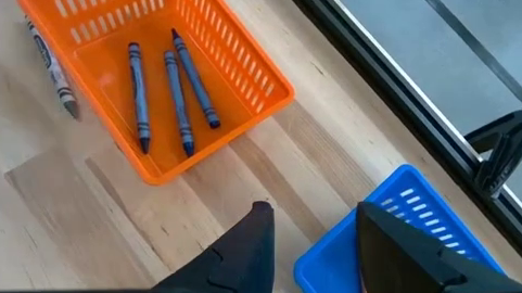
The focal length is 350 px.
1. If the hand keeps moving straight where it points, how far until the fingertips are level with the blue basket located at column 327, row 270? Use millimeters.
121 millimeters
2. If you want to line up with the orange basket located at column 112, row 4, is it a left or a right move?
Left
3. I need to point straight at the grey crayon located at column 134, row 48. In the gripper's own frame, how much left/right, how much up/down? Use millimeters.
Left by 130 millimeters, up by 38 millimeters
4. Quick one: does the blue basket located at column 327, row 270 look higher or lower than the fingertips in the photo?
Lower
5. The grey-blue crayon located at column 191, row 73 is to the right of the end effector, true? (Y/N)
N
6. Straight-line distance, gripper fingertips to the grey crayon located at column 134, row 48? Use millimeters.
232 millimeters
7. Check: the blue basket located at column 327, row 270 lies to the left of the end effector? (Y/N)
N
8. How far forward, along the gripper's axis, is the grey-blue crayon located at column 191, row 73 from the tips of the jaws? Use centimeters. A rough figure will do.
19 centimeters
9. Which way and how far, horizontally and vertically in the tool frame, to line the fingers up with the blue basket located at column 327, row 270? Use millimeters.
Right by 19 millimeters, down by 118 millimeters
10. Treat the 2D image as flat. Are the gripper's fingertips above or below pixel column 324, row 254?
Above
